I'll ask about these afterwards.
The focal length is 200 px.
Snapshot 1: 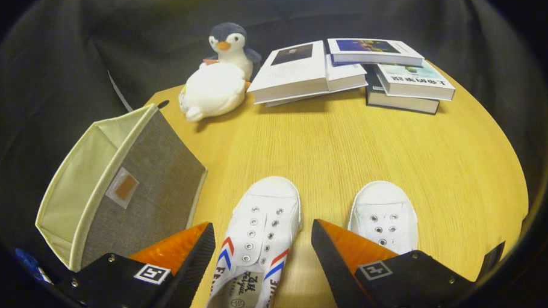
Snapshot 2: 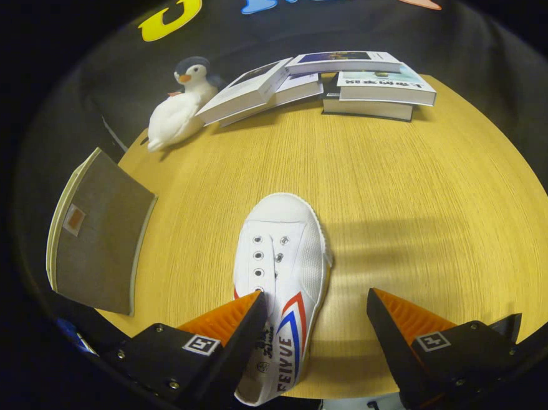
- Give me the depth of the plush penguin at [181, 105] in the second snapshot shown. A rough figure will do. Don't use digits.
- forty centimetres
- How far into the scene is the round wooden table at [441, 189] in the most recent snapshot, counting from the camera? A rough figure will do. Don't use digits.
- nineteen centimetres
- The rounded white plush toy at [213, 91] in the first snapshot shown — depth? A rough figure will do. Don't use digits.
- forty-one centimetres
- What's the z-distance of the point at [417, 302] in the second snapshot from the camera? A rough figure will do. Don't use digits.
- fourteen centimetres
